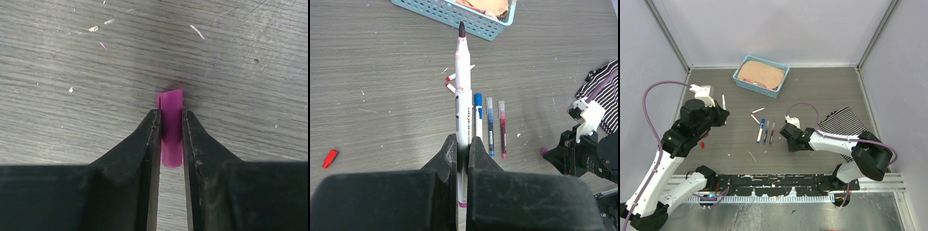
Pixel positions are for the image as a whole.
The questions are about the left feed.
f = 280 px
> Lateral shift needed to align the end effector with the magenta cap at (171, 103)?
1 mm right
